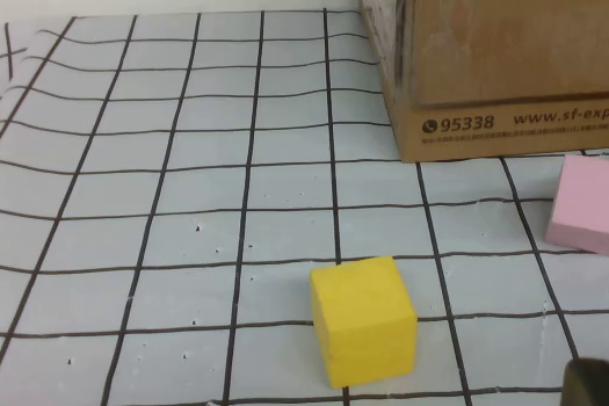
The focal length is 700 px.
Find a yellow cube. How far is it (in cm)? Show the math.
Position in the image: (363, 319)
Edge pixels: (354, 262), (376, 380)
Size in pixels = sqrt((376 - 354)**2 + (380 - 262)**2) = 120 px
Physical size ~ 4.9 cm
Depth = focal length * physical size / size in pixels = 700 * 4.9 / 120 = 28.6 cm
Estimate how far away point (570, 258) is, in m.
0.34
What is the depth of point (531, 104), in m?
0.38
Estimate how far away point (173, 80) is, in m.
0.47
